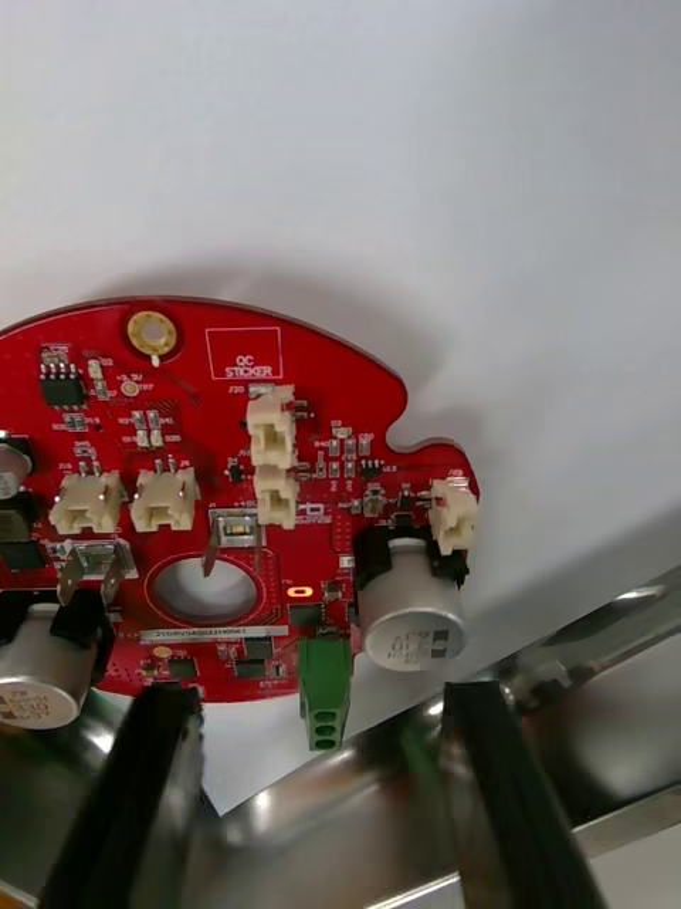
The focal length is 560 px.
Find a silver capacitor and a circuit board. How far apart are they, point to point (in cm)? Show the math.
Silver capacitor: pixel (405, 617), depth ≈ 7.9 cm
Circuit board: pixel (183, 395), depth ≈ 7.5 cm
Difference across the image ≈ 4.3 cm
Depth difference = 7.9 − 7.5 = 0.4 cm
Distance = √(difference across the image² + depth difference²) = √(4.3² + 0.4²) = 4.3 cm
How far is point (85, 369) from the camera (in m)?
0.07
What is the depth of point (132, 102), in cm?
7.2
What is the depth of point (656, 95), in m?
0.07
